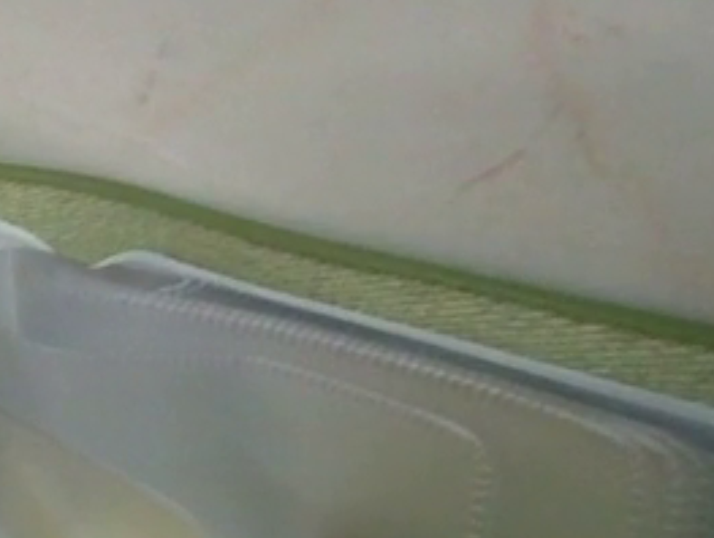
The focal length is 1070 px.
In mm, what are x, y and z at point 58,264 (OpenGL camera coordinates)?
(-30, 0, -105)

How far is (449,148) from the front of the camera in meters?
0.087

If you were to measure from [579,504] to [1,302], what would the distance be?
2.36 inches

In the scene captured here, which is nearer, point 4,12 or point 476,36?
point 476,36

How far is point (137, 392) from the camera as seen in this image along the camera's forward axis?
0.104m

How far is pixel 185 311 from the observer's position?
0.098 meters

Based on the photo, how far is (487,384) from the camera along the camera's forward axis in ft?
0.288

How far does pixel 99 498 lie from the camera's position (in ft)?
0.362

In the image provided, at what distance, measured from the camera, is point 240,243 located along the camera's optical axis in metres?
0.098

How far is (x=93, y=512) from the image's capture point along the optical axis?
0.111m

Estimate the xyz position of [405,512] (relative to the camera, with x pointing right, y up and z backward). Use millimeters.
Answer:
(4, -21, -93)

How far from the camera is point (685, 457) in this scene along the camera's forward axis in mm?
83

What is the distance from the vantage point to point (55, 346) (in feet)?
0.350

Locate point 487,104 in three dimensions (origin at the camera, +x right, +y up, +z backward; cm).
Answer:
(1.0, 1.3, -8.4)

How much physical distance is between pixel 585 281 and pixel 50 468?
60 millimetres

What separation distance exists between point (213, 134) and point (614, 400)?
0.136ft

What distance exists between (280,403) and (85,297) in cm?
2.3

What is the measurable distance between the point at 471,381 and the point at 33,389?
4.8cm

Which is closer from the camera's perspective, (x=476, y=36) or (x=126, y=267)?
(x=476, y=36)

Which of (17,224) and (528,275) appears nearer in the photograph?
(528,275)
